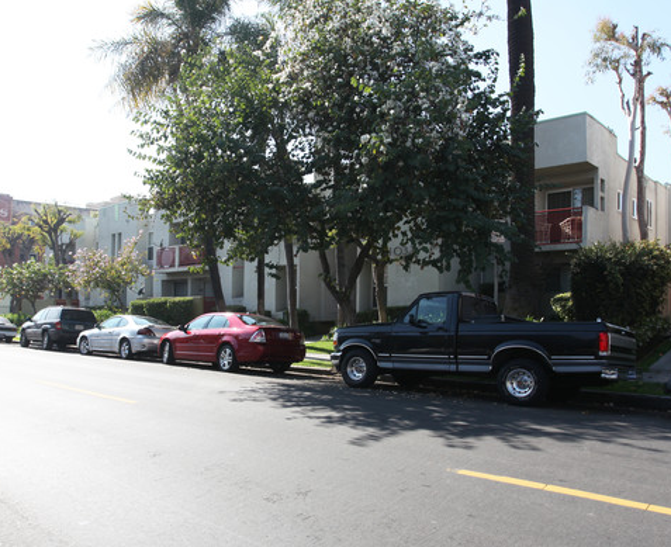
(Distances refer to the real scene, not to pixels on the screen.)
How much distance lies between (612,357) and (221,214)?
29.4 feet

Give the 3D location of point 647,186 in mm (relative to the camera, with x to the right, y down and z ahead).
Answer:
(13985, -3904, 28493)

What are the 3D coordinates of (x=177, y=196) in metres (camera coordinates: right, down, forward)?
(-3.64, -1.79, 15.10)

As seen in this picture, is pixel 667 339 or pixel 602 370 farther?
pixel 667 339

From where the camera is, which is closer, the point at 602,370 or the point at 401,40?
the point at 602,370

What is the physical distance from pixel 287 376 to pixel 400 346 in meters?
4.00

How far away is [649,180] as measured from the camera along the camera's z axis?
2843 cm

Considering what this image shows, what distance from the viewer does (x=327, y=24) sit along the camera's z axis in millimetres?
13366

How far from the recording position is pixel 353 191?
12211mm

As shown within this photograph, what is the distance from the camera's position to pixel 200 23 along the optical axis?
2304 cm

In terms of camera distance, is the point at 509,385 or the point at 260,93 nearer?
the point at 509,385

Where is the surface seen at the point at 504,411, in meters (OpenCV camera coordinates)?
(2.48, 2.02, 9.37)

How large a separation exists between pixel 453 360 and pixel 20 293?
3335cm

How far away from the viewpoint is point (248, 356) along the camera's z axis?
49.0 ft

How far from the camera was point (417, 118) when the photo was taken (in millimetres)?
11354

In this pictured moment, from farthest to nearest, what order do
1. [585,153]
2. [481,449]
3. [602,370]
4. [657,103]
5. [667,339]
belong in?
[657,103]
[585,153]
[667,339]
[602,370]
[481,449]

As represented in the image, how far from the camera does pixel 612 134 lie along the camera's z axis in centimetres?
2367

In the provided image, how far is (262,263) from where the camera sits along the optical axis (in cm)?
1862

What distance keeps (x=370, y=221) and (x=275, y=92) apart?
13.1ft

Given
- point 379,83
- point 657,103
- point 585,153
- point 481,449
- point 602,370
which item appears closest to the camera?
point 481,449

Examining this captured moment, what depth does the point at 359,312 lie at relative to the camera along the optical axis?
1032 inches

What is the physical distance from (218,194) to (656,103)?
79.0 ft

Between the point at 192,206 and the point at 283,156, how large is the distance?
243 cm
